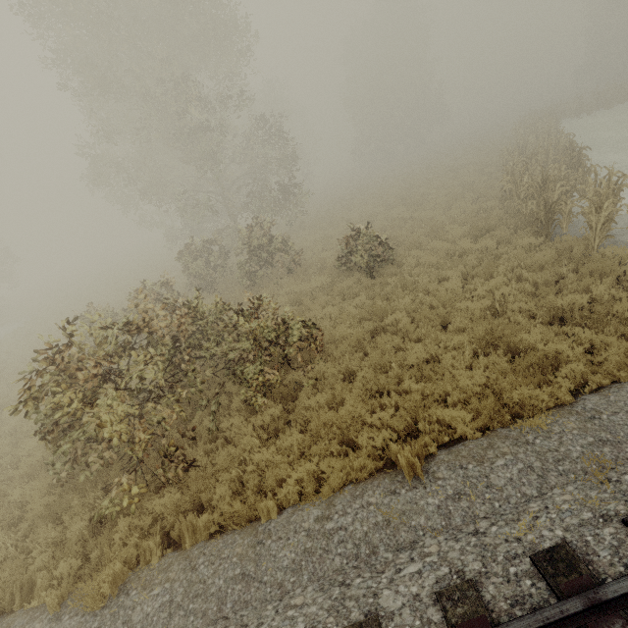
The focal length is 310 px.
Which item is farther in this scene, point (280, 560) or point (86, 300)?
point (86, 300)

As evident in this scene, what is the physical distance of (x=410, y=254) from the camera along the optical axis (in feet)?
39.5

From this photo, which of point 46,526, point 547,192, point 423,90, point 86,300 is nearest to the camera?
point 46,526

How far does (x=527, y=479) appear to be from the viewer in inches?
158

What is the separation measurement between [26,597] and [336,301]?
9309mm

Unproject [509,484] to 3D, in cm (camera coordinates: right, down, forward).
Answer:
(251, 218, 402)

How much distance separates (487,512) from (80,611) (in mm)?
5654

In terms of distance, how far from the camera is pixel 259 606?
146 inches

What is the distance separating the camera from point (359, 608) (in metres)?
3.31

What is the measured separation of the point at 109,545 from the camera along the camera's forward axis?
5.32 meters

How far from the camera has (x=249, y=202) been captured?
2169 cm

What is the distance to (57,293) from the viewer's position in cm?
3422

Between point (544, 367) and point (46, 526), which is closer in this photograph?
point (544, 367)

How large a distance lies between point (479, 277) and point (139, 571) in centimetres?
1010

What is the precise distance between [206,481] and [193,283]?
40.4 ft

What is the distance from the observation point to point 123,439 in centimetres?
514

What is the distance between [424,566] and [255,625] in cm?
199

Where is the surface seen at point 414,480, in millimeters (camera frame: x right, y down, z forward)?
(1435, 2373, 4480)

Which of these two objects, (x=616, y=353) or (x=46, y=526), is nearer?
(x=616, y=353)

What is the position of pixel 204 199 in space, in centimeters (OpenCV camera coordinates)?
(-647, -676, 1856)

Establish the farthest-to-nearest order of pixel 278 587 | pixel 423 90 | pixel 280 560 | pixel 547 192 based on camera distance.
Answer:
pixel 423 90 > pixel 547 192 > pixel 280 560 > pixel 278 587

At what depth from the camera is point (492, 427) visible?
5.15m

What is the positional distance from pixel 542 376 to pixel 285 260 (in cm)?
1300
